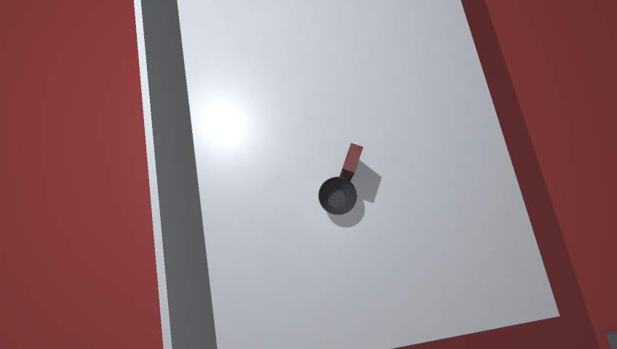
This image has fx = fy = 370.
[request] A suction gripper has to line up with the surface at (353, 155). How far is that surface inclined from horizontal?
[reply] ~0 deg
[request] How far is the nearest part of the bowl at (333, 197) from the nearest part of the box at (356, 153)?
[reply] ~6 millimetres
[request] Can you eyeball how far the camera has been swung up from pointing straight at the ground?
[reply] ~13 deg
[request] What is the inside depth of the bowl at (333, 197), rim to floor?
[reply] ~49 millimetres
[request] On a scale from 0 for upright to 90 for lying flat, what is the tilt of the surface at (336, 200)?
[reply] ~90 deg
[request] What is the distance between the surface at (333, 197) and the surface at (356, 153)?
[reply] ~161 millimetres
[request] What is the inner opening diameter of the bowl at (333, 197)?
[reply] ~102 millimetres
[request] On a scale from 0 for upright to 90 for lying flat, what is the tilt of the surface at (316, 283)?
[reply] ~90 deg
